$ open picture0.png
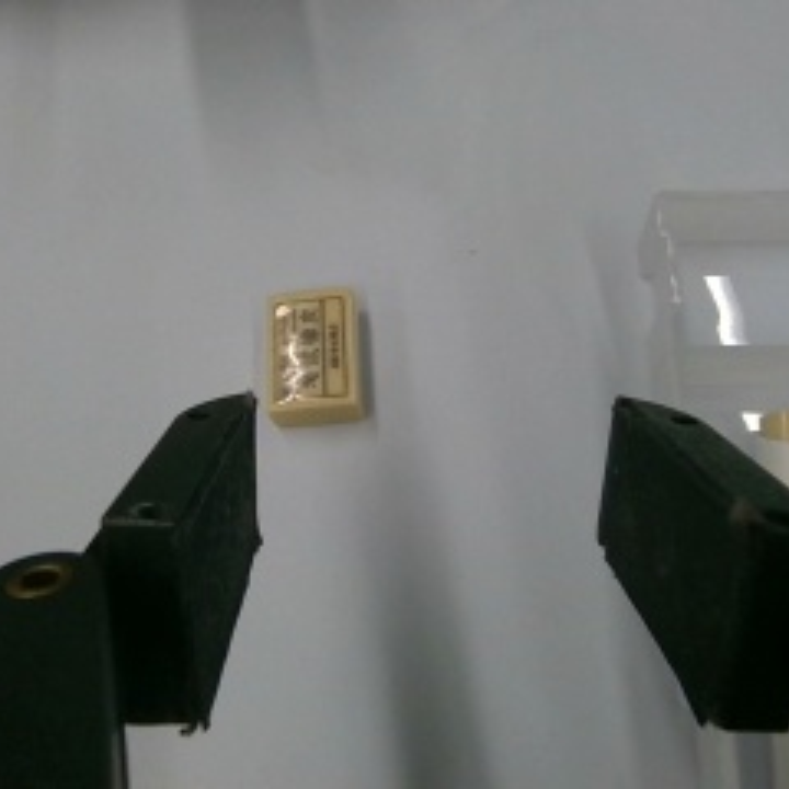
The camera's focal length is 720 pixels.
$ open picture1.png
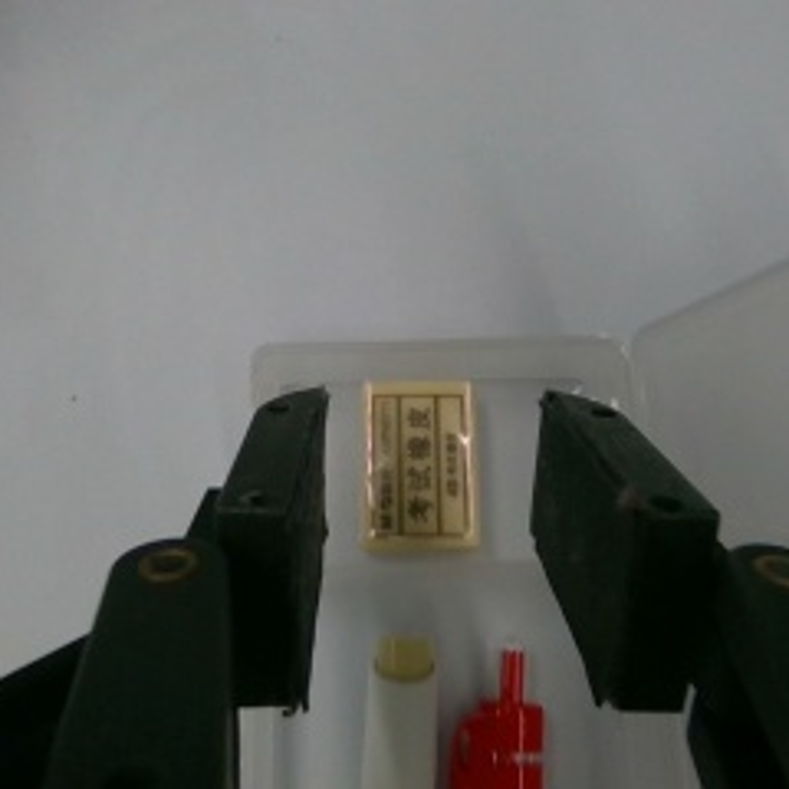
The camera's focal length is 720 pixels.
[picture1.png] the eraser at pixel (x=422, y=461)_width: 19 mm
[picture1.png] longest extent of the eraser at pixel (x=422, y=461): 31 mm
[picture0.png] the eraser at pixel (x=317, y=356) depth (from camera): 176 mm
